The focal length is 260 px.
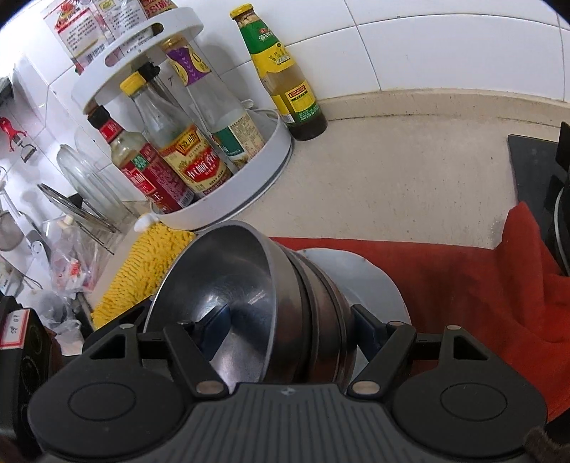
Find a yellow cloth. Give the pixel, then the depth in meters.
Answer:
[143,271], 0.410 meters

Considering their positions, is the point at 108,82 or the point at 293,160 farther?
the point at 293,160

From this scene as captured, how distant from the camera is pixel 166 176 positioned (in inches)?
14.51

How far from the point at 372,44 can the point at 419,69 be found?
0.082 m

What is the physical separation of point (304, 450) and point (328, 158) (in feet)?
1.282

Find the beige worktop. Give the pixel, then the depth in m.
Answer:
(392, 171), 0.306 m

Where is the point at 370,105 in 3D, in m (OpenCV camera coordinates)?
(0.142, -0.240, 0.392)

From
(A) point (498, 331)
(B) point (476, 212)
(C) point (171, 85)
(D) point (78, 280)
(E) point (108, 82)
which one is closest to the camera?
(A) point (498, 331)

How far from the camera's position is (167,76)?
1.162 feet

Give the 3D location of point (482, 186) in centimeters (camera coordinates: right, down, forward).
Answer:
(21.5, -6.6, 22.9)

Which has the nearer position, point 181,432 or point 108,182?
point 181,432

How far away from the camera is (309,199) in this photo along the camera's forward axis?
0.344 meters

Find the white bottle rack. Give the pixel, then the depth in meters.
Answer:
(249, 185), 0.377 meters

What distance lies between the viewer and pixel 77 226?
1.639 ft

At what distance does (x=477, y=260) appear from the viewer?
7.29 inches

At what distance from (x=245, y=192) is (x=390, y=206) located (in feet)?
0.671

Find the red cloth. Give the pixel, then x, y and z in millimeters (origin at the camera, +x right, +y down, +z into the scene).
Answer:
[463, 285], at (144, 32, 180)

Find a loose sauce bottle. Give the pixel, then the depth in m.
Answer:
[281, 78], 0.358 m

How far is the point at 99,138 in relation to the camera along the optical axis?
419 millimetres

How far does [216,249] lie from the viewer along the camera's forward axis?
0.151m

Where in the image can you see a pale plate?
[363,278]

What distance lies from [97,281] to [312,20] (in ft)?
2.360

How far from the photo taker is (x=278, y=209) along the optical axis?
360 mm
